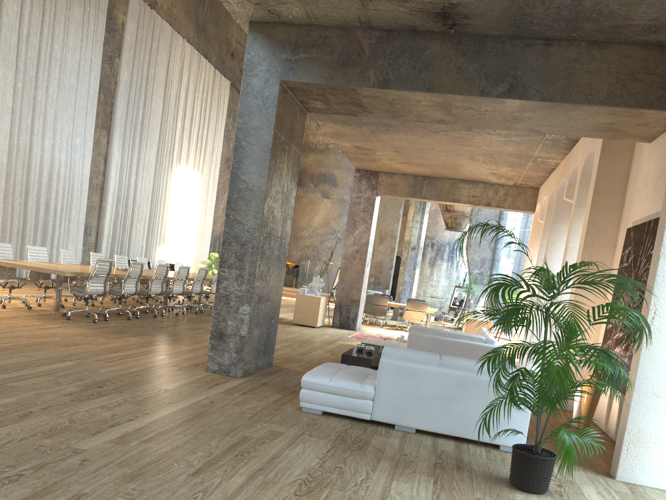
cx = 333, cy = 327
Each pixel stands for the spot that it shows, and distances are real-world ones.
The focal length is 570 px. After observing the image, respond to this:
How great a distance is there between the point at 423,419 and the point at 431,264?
2220cm

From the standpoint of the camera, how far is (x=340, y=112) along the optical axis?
22.9 ft

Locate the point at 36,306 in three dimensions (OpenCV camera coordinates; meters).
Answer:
(-5.17, -0.37, 9.98)

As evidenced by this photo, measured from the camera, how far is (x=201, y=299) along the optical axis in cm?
1500

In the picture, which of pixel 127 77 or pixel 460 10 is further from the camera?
pixel 127 77

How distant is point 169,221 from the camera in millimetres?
21091

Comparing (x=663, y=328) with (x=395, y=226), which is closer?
(x=663, y=328)

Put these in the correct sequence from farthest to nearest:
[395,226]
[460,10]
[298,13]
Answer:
[395,226], [298,13], [460,10]

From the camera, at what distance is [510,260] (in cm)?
4878

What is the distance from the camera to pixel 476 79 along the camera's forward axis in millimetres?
5719

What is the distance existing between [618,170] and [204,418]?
5.86m

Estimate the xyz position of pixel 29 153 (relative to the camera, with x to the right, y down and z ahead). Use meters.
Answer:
(-7.45, -4.25, 14.03)

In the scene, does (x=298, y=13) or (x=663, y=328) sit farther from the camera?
(x=298, y=13)

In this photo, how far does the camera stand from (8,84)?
13.0m

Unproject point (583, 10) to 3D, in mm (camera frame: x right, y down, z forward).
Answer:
(2162, -2734, 4941)

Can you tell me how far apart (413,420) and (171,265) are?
54.9ft

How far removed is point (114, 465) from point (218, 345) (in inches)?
124

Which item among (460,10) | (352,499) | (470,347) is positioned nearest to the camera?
(352,499)

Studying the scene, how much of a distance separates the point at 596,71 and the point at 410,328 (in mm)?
4091

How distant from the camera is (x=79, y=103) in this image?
15.4 metres

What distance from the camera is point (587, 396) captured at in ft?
19.6

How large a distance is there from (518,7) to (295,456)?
4303mm

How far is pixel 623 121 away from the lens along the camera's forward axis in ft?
19.2
